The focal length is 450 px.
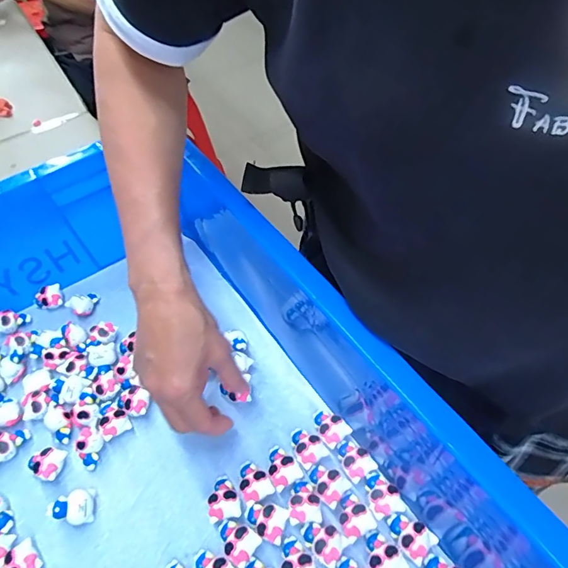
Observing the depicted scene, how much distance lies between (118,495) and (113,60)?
13.85 inches

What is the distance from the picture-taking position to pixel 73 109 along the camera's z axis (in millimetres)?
787

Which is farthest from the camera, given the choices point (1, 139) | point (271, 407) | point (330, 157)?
point (1, 139)

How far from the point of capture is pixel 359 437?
39.7 cm

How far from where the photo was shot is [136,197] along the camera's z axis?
340 millimetres

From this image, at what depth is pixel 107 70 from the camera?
34.8cm

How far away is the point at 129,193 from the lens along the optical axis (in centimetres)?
34.4

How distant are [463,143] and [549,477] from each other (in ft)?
1.26

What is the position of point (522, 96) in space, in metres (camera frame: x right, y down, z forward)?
(0.082, -0.064, 0.156)

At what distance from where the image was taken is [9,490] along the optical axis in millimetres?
393

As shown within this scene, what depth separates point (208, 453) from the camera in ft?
1.32

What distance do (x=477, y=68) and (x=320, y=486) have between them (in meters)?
0.32

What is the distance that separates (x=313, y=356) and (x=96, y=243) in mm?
281

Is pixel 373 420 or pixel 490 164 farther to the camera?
pixel 373 420

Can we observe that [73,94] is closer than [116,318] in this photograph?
No

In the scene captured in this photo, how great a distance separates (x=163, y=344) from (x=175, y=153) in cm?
15.3

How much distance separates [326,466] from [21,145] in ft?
2.27

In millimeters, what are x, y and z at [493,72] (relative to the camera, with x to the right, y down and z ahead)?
(72, -72, 155)

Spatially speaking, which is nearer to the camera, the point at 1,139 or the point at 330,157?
the point at 330,157

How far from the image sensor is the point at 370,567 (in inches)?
12.93

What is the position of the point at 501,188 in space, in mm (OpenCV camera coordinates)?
(88, -39, 184)

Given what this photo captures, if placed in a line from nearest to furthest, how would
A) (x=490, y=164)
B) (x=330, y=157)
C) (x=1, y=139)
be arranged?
(x=490, y=164) < (x=330, y=157) < (x=1, y=139)

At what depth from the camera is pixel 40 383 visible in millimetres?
440
